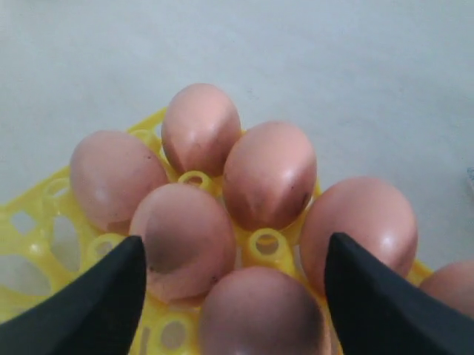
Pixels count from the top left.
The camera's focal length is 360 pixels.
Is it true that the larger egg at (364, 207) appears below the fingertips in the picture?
no
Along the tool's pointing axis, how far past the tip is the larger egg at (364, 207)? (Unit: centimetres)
1.4 centimetres
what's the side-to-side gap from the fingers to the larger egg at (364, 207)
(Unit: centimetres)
right by 4.6 centimetres
